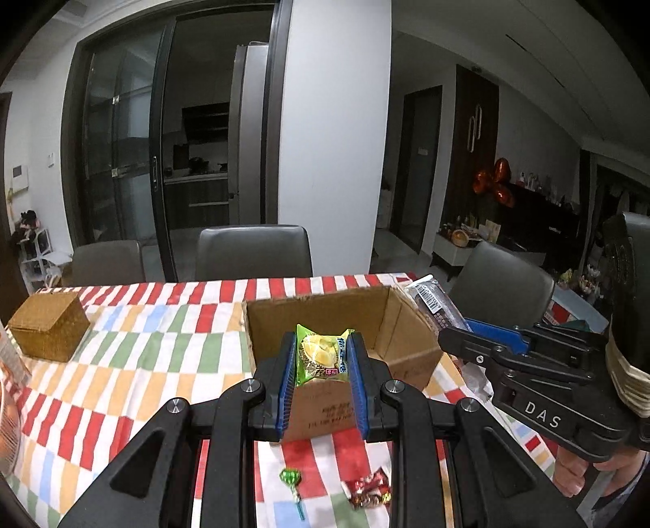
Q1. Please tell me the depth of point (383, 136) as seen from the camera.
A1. The z-distance from the camera to point (383, 136) is 1249 mm.

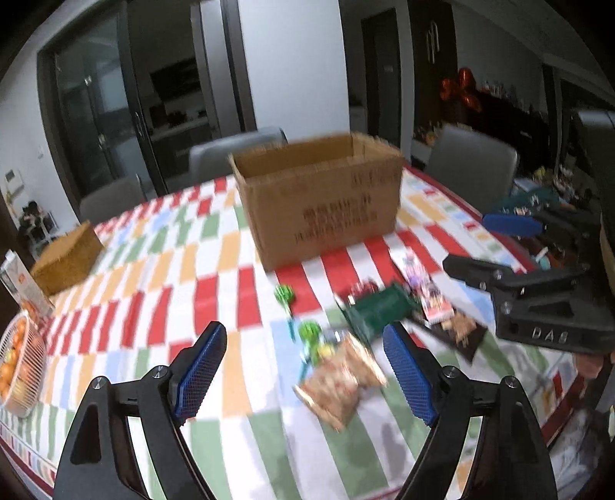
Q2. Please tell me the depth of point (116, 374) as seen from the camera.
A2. The z-distance from the camera to point (116, 374) is 233 mm.

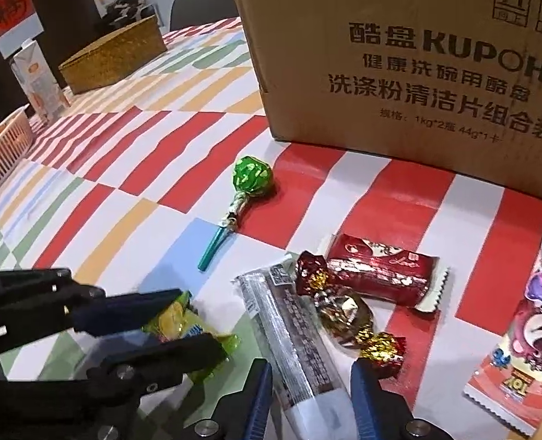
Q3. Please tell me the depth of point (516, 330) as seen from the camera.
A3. The z-distance from the camera to point (516, 330) is 103 mm.

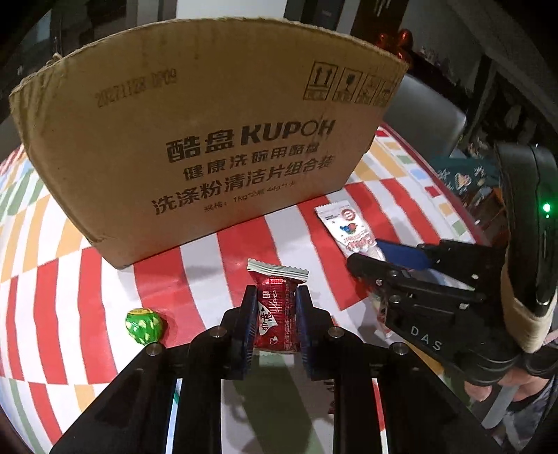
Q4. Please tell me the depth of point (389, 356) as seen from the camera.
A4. The z-distance from the camera to point (389, 356) is 63 mm.

